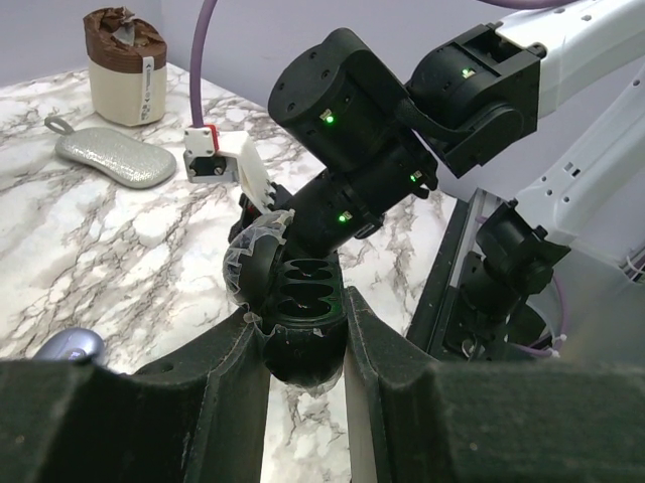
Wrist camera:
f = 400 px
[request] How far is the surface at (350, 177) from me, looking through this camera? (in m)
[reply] ~0.283 m
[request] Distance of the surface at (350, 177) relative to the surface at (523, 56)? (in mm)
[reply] ~132 mm
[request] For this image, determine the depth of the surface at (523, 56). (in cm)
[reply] ~24.4 cm
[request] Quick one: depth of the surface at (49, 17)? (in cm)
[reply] ~63.2 cm
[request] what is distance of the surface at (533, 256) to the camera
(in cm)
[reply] ~41.7 cm
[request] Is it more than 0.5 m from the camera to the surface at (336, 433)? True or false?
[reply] false
